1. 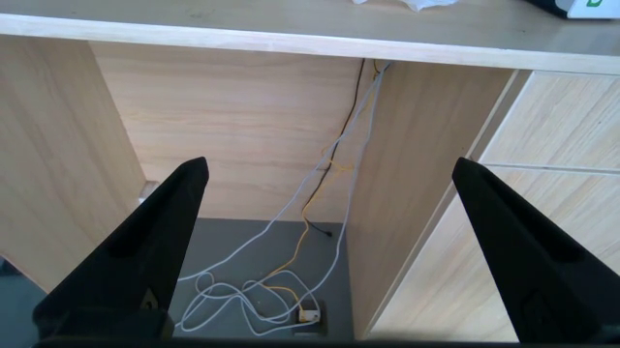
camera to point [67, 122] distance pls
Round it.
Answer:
~0.78 meters
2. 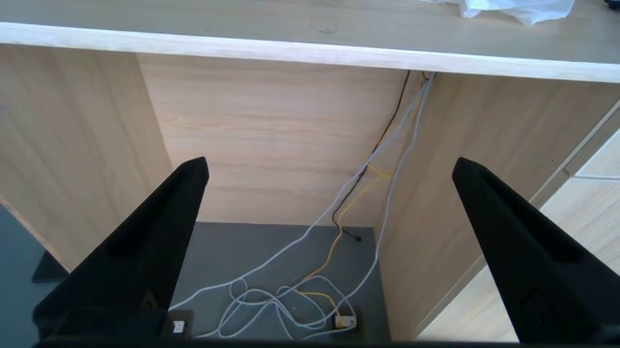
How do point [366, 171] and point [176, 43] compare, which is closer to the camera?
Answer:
point [176, 43]
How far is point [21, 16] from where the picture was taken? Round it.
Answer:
~0.27 meters
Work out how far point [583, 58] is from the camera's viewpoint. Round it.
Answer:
~0.29 meters
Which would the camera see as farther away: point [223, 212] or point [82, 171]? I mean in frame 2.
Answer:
point [223, 212]
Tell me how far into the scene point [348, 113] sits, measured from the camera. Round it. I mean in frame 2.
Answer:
~0.95 meters
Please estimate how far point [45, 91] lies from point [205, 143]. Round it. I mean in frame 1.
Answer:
~0.42 meters
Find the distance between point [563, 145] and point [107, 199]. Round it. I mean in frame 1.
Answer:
~1.05 meters
